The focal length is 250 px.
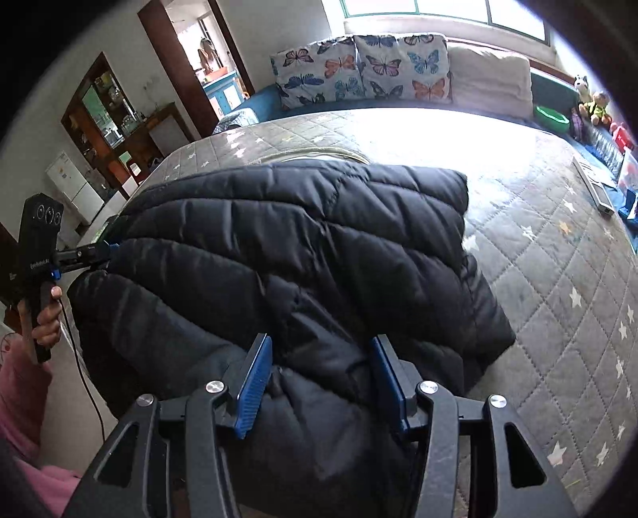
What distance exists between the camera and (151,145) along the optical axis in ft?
7.42

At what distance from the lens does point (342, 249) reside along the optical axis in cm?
12.7

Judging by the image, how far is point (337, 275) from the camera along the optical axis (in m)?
0.13

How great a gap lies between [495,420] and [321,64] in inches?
77.60

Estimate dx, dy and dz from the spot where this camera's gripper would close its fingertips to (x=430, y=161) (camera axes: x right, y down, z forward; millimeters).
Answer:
(145, -189, 151)

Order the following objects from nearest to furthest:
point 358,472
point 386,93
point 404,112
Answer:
1. point 358,472
2. point 404,112
3. point 386,93

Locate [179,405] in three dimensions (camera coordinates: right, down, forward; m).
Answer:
(-0.052, 0.048, 0.068)

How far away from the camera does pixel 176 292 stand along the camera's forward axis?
0.12 m

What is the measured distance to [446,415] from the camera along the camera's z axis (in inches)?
2.51

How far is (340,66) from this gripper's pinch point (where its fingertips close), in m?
1.88

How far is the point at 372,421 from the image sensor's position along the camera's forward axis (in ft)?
0.35

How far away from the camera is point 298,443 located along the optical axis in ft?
0.32

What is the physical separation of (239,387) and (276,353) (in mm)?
46

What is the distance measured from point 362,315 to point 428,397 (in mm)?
57

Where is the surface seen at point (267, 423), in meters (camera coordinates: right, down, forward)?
(-0.027, 0.073, 0.101)

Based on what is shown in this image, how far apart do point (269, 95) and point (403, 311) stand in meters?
1.99

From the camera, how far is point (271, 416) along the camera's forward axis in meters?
0.10

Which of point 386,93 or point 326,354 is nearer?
point 326,354

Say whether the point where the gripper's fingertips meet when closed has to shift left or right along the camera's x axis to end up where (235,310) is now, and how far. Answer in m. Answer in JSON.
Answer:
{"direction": "left", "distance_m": 0.047}

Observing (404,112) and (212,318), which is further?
(404,112)

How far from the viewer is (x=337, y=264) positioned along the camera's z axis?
0.13 meters

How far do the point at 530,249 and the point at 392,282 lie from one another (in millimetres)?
177

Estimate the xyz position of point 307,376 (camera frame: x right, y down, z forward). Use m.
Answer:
(-0.008, 0.053, 0.120)

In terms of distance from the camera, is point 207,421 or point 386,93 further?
point 386,93

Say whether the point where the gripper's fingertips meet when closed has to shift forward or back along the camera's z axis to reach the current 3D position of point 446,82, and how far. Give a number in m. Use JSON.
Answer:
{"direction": "forward", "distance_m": 0.934}

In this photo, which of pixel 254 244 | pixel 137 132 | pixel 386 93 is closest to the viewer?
pixel 254 244
